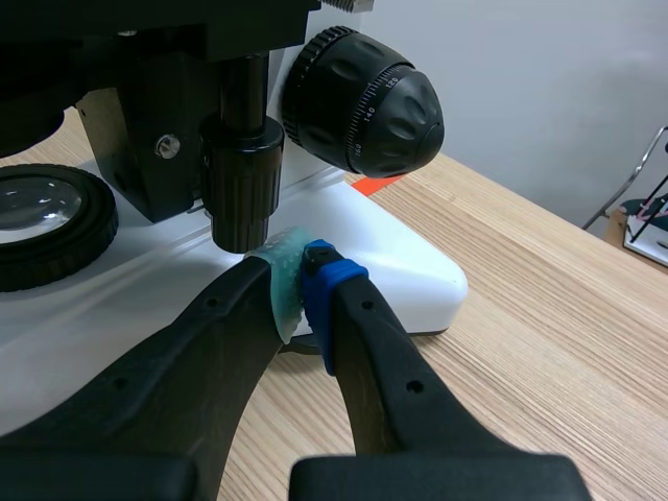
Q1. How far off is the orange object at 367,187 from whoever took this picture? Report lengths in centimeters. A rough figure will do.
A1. 36 cm

